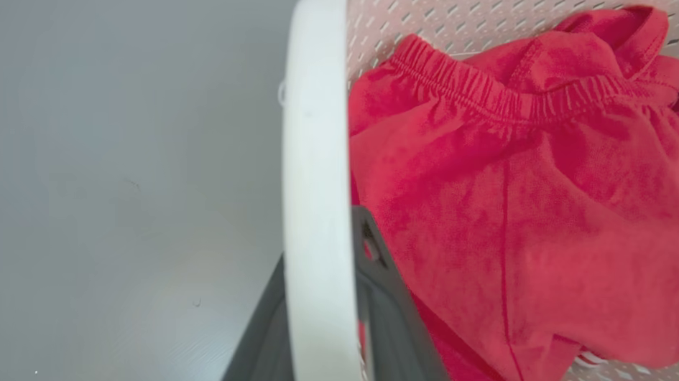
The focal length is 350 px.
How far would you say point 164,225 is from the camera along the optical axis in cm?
22.4

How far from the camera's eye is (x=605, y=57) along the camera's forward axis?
0.16m

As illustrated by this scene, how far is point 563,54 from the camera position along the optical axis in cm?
16.3

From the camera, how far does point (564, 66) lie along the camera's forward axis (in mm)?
163

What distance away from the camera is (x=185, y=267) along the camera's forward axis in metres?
0.22
